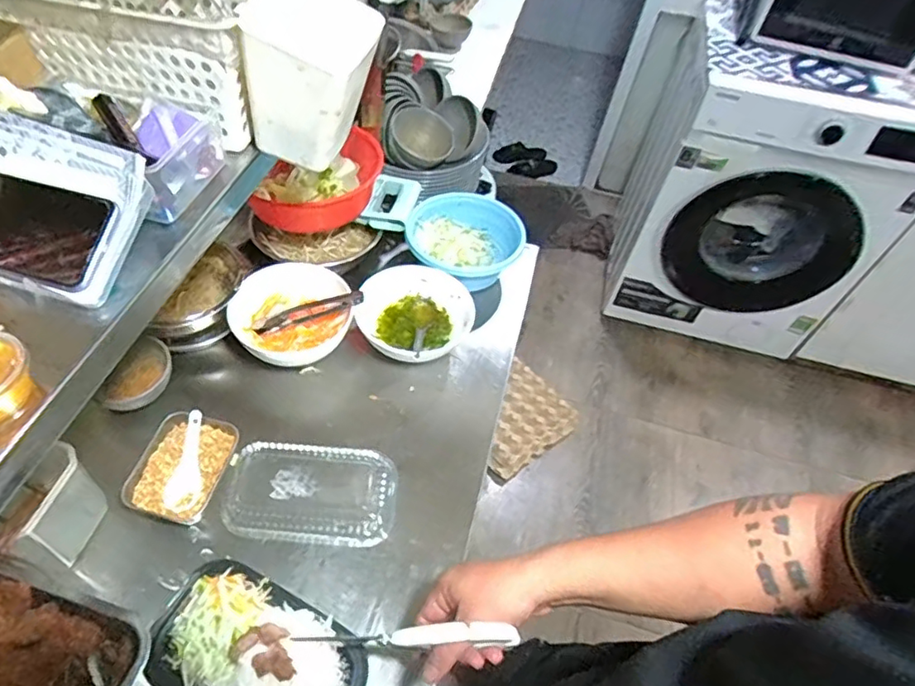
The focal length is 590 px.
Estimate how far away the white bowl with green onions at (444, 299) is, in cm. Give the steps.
Endpoints: (353, 312), (475, 312)
True span ≈ 18.7 cm
Span in pixels = 475 − 353 = 122 px
Distance from the camera = focal length × true span / span in pixels = 590 × 18.7 / 122 = 90.4 cm
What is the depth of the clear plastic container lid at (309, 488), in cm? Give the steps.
Endpoints: (224, 490), (396, 503)
True span ≈ 21.6 cm
Span in pixels = √((396 − 224)² + (503 − 490)²) = 172 px
Distance from the camera = focal length × true span / span in pixels = 590 × 21.6 / 172 = 74.1 cm
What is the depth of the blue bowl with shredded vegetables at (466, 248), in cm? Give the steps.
Endpoints: (417, 204), (514, 262)
True span ≈ 19.0 cm
Span in pixels = √((514 − 417)² + (262 − 204)²) = 113 px
Distance from the camera = focal length × true span / span in pixels = 590 × 19.0 / 113 = 99.2 cm
